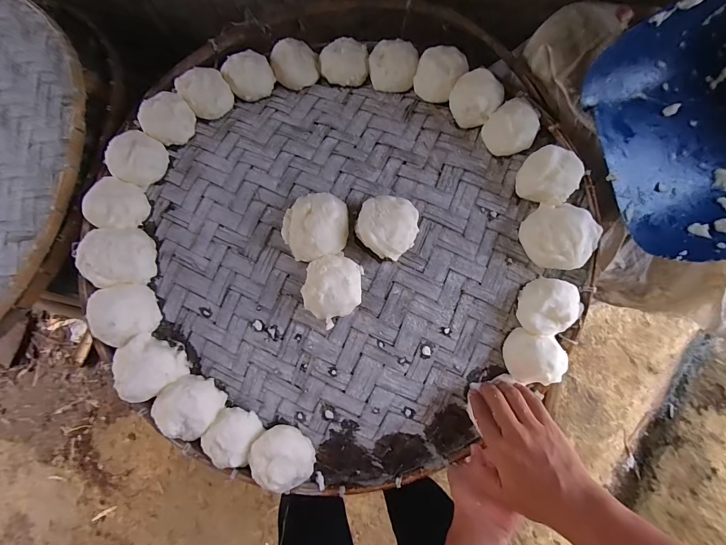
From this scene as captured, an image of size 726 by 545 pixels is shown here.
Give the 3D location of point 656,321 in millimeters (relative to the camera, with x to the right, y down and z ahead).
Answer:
(894, 147, 1037)

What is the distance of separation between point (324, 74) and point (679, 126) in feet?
1.708

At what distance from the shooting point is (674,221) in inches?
17.42

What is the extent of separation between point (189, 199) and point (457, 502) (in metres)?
0.546

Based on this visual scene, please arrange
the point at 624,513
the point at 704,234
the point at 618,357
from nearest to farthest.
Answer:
the point at 624,513, the point at 704,234, the point at 618,357

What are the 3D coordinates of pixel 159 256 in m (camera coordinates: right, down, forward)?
(-0.304, -0.025, 0.497)

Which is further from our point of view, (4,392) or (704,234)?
(4,392)

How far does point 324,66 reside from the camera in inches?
21.95

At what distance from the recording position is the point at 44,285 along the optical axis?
507 mm

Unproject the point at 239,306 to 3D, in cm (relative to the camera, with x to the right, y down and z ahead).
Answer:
(-17.7, 4.8, 47.8)

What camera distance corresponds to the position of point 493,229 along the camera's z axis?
0.475 meters

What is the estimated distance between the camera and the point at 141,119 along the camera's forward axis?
50.3 centimetres

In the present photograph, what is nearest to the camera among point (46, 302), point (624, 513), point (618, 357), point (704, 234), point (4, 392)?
point (624, 513)

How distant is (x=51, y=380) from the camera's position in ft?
3.788

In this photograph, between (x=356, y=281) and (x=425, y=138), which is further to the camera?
(x=425, y=138)

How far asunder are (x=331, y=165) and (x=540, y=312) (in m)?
0.355

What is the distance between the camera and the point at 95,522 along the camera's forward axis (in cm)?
104.2

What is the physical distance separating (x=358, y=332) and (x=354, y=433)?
0.145m

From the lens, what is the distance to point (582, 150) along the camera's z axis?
1.589 feet

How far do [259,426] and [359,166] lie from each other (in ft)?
1.325

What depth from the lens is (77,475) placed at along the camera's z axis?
3.610ft

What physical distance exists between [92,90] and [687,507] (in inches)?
68.86

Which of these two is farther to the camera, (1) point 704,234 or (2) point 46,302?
(2) point 46,302
